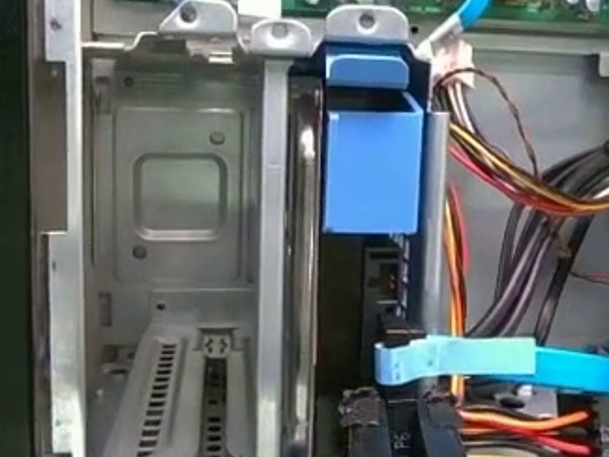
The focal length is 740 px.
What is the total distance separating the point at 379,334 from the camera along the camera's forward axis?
0.17m

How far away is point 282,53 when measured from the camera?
149mm

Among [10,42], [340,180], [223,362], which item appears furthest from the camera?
[223,362]

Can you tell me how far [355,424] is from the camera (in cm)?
14.5

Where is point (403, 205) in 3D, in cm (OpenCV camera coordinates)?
(2.2, -0.5, 15.9)

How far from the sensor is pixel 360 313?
16.8cm

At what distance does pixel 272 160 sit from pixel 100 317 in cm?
17.9

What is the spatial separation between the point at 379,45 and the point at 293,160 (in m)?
0.03

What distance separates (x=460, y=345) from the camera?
6.36 inches

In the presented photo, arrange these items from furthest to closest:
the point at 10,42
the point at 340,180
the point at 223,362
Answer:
the point at 223,362 > the point at 340,180 > the point at 10,42

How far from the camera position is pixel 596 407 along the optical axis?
6.63 inches

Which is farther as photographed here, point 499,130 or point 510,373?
point 499,130

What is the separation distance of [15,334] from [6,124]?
0.04 meters

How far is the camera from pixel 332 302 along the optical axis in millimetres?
166

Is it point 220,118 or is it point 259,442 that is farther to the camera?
point 220,118

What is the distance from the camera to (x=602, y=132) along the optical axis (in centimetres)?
32.0

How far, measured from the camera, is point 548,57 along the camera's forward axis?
308mm

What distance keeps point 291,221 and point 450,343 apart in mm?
44

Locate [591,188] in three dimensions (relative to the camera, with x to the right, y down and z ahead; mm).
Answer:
(107, -15, 272)

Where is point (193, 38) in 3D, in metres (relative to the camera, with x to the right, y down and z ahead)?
(-0.024, -0.041, 0.157)

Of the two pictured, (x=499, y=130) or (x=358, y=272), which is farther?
(x=499, y=130)

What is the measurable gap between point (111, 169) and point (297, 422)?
0.17m
